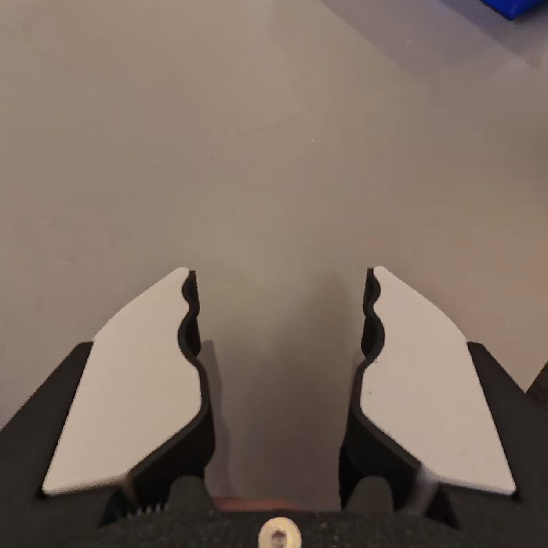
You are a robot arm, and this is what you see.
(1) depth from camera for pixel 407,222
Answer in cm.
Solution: 20.5
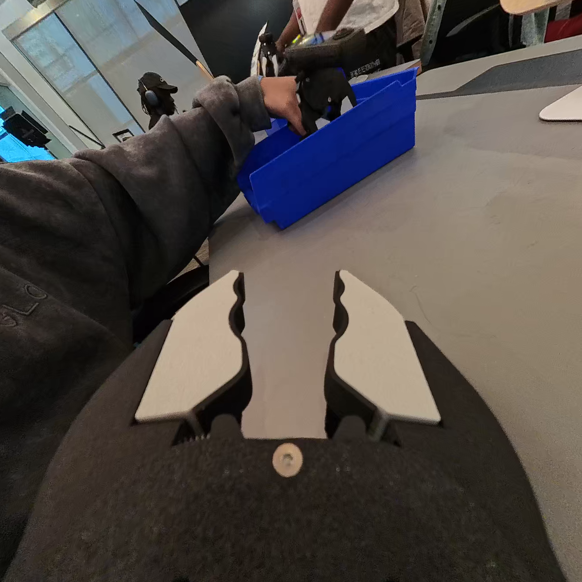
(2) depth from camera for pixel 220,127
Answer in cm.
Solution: 39.8
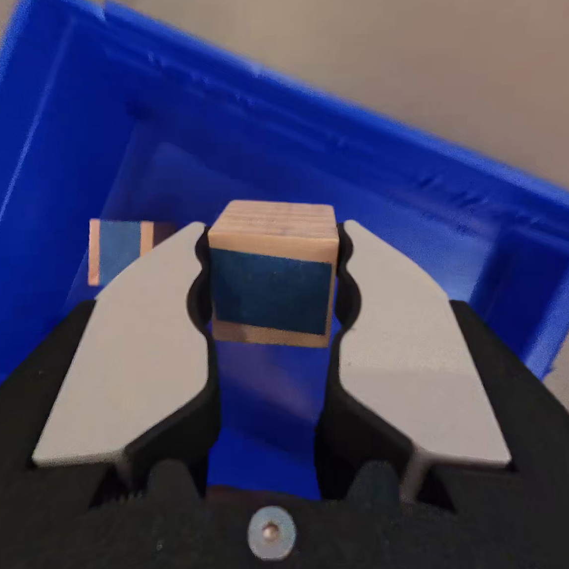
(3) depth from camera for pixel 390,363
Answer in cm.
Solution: 7.8
